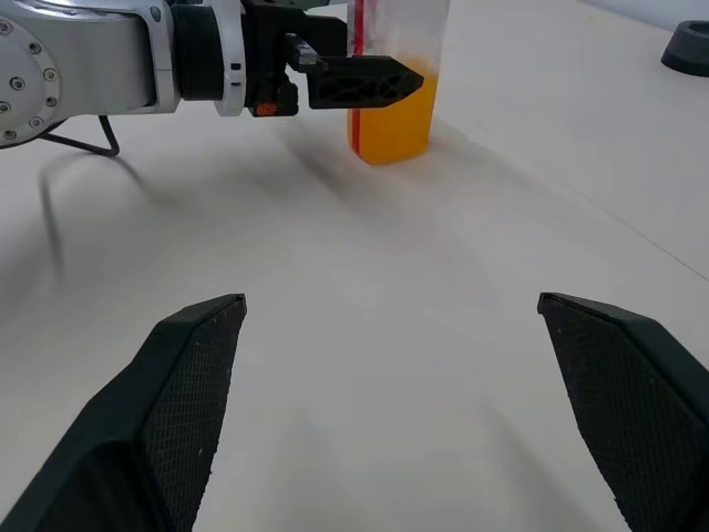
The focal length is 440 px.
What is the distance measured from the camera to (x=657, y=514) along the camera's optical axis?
64mm

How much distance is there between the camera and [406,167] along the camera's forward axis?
1.124 ft

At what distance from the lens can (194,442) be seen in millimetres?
71

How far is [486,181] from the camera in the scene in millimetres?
331

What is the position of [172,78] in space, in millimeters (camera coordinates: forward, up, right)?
(239, 104, -97)

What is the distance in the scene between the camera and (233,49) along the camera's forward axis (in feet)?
0.776

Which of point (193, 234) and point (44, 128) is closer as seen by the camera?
point (44, 128)

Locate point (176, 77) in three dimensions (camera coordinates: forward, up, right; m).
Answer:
(0.242, 0.106, -0.096)

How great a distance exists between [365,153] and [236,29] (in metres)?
0.136

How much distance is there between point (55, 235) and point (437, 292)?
0.247 metres

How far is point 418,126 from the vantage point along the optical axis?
33.5 centimetres

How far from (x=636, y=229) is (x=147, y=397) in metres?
0.323

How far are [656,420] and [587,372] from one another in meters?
0.018

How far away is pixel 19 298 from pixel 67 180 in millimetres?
121

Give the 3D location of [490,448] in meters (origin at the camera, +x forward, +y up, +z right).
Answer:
(0.172, -0.072, 0.056)

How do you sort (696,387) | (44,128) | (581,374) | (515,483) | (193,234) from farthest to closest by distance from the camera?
(193,234) > (44,128) > (515,483) > (581,374) > (696,387)

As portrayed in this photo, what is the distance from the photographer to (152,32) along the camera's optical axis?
0.736 feet

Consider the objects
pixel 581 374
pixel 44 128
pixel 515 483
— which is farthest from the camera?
pixel 44 128

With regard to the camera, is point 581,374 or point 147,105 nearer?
point 581,374

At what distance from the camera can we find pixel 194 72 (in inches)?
9.51

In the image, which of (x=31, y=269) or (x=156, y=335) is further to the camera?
(x=31, y=269)

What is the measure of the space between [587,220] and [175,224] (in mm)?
280

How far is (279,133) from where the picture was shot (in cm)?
37.7
